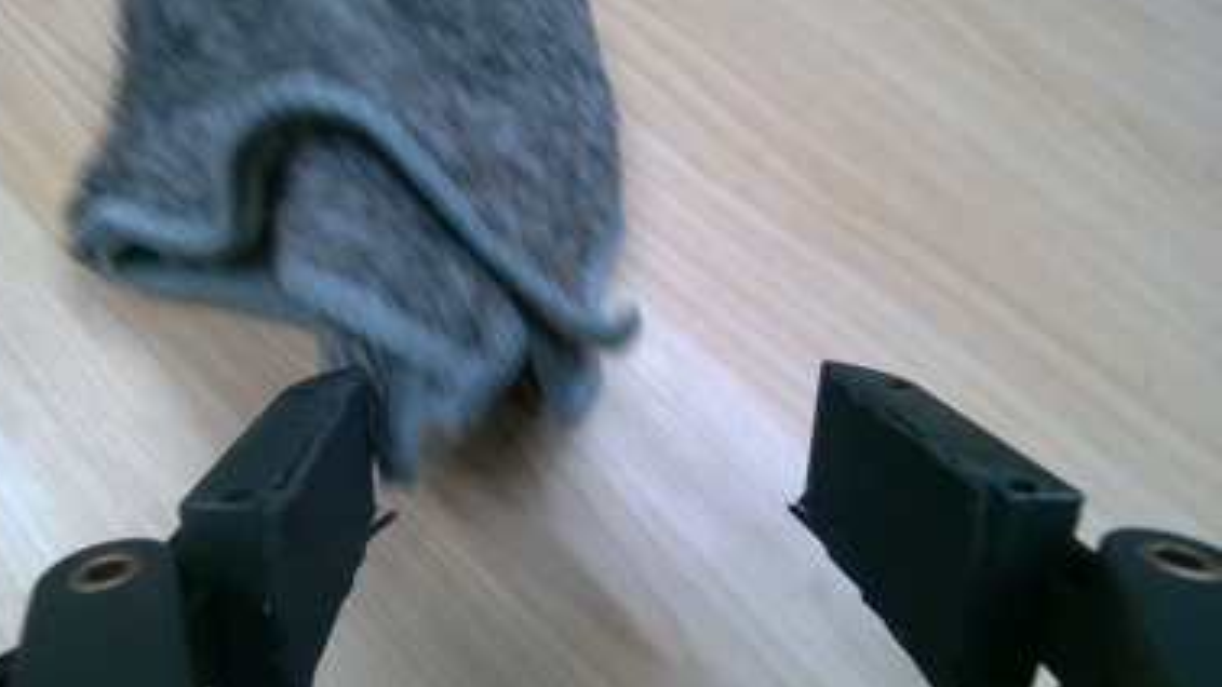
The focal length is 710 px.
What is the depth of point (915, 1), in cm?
24.4
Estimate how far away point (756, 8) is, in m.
0.230
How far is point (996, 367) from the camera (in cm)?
17.5
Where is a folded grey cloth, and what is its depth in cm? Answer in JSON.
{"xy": [371, 183], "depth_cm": 12.3}
